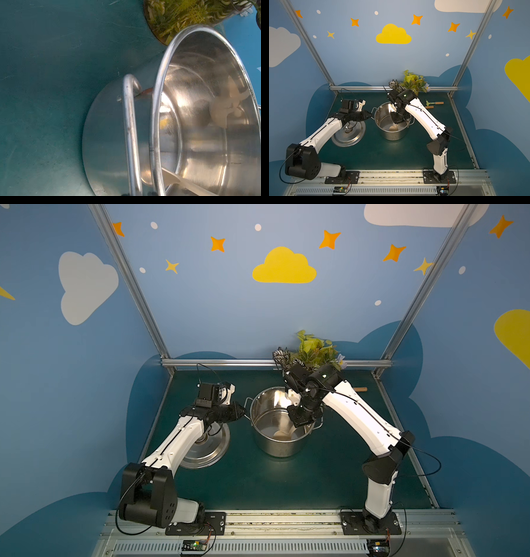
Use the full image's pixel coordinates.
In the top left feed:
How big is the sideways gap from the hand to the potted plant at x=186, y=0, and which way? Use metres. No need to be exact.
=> right: 0.09 metres
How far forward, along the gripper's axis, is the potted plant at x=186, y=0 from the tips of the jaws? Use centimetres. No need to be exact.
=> 29 centimetres
